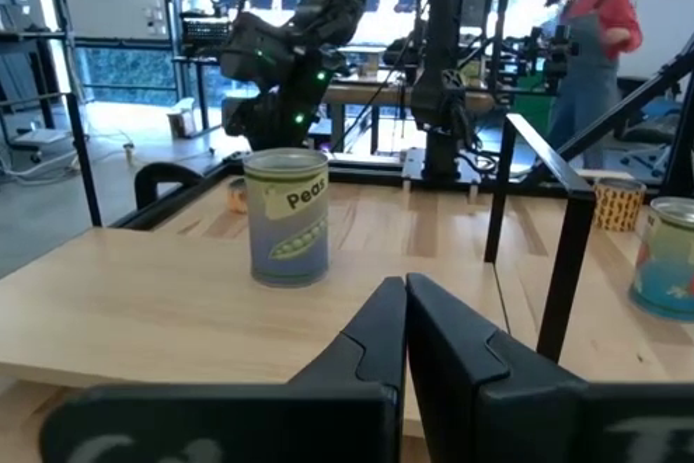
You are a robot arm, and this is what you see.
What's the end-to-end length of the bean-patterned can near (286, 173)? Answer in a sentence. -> Measured along its longest side, the bean-patterned can near (286, 173) is about 0.110 metres.
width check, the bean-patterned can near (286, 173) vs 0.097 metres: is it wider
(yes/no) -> No
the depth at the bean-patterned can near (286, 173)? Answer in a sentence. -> In this image, the depth of the bean-patterned can near (286, 173) is roughly 0.330 metres.
